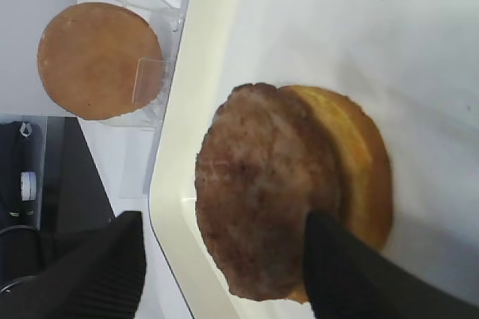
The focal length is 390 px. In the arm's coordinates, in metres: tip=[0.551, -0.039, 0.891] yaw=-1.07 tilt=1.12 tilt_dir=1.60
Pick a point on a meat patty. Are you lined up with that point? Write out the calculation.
Meat patty: pixel (268, 164)
Going straight down, the gripper lands at: (375, 218)
Error right in the picture ≈ -0.018 m
Error up in the picture ≈ 0.020 m
Picture right, in the arm's axes = (cos(yaw), sin(yaw)) = (cos(-1.07), sin(-1.07)) = (0.480, -0.877)
Picture up, in the arm's axes = (-sin(yaw), cos(yaw)) = (0.877, 0.480)
Move = error right * picture right + error up * picture up = -0.018 * (0.480, -0.877) + 0.020 * (0.877, 0.480) = (0.009, 0.025) m
Goal = tip + move = (0.551, -0.039) + (0.009, 0.025) = (0.560, -0.014) m
Distance to move = sqrt(0.009^2 + 0.025^2) = 0.027 m
Lined up (within 0.02 m)? 0.027 >= 0.02, so no
